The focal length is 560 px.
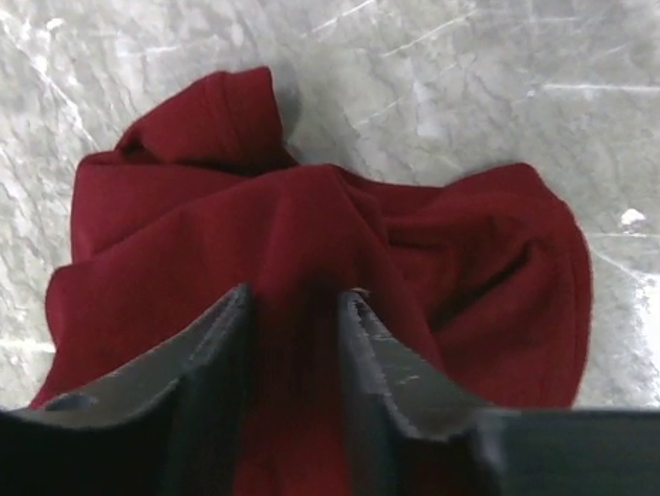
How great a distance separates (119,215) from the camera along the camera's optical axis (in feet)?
0.608

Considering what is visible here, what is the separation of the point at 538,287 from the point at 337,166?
8.9cm

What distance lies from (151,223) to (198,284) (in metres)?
0.030

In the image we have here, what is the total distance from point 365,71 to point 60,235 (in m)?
0.161

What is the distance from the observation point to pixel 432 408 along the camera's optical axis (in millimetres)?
75

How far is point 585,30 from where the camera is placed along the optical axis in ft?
0.653

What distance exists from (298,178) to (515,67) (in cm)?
10.3

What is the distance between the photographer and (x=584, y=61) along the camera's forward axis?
0.200 m

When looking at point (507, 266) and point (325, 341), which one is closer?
point (325, 341)

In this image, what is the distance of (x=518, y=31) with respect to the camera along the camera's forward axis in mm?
205

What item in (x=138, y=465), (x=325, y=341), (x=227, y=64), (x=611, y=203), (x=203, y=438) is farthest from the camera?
(x=227, y=64)

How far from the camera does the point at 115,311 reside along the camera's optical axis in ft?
0.520

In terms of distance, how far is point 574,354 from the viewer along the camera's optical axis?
0.182 m

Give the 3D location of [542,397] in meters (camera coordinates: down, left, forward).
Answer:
(0.048, -0.068, 0.179)

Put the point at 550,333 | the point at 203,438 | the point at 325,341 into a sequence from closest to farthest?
the point at 203,438 < the point at 325,341 < the point at 550,333

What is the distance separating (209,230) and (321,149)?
78 mm

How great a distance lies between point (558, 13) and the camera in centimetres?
20.1

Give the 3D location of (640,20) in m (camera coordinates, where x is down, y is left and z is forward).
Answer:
(-0.080, -0.109, 0.194)

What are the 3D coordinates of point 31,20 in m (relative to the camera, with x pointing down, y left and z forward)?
(-0.109, 0.143, 0.259)

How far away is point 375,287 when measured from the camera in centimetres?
15.0

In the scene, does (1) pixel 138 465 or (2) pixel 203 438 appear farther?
(2) pixel 203 438

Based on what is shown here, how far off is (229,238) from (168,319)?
29 millimetres

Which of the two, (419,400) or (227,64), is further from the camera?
(227,64)
